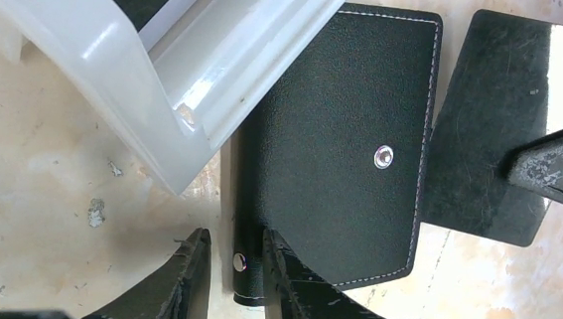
How far is the spot at pixel (363, 196) from where the picture was taken?
A) 0.446 m B) 0.164 m C) 0.099 m D) 0.270 m
Answer: B
How far into the scene is the spot at pixel (365, 257), counting from the camera?
A) 0.169 m B) 0.104 m
Answer: A
Which has the larger distance to the camera, the spot at pixel (441, 257) or the spot at pixel (290, 33)?
A) the spot at pixel (290, 33) B) the spot at pixel (441, 257)
Answer: B
I need to know which of the spot at pixel (437, 272) and the spot at pixel (383, 64) is farther from the camera.
A) the spot at pixel (383, 64) B) the spot at pixel (437, 272)
Answer: B
Tell me the distance from the camera to the spot at pixel (329, 89).
A) 0.228 m B) 0.150 m
Answer: B
Measure the spot at pixel (383, 64) to the spot at pixel (365, 257), straight line.
A) 0.041 m B) 0.128 m C) 0.073 m
Answer: C
